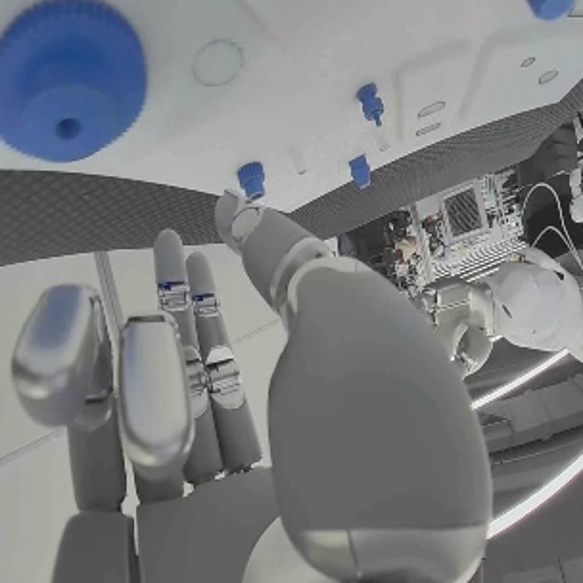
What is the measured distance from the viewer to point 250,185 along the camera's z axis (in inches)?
8.22

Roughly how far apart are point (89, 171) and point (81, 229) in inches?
3.45

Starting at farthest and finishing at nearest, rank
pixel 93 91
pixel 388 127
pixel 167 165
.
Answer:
pixel 388 127 > pixel 167 165 > pixel 93 91

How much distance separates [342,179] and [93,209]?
279 mm

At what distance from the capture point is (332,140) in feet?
0.715

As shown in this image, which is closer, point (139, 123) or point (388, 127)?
point (139, 123)

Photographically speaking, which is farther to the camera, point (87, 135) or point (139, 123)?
point (139, 123)

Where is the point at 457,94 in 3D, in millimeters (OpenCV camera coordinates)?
(144, -137, 178)

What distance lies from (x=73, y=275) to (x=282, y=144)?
0.804 meters

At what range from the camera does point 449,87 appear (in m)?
0.166

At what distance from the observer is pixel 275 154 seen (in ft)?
0.685

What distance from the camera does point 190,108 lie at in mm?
124

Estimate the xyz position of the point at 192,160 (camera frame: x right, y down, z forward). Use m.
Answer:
(-0.070, -0.077, 0.171)

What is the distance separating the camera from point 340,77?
14.0cm

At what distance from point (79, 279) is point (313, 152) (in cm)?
80.5

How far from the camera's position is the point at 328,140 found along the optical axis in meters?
0.215

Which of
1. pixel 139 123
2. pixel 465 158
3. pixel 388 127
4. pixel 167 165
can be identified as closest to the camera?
pixel 139 123

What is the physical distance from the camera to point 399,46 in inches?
4.77

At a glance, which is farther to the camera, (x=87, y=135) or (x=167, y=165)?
(x=167, y=165)

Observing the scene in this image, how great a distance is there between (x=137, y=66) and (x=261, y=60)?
6.2 cm

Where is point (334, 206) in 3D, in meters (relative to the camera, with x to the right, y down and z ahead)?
(0.077, -0.121, 0.451)

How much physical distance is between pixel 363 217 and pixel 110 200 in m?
0.575

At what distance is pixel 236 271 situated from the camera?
3.765ft
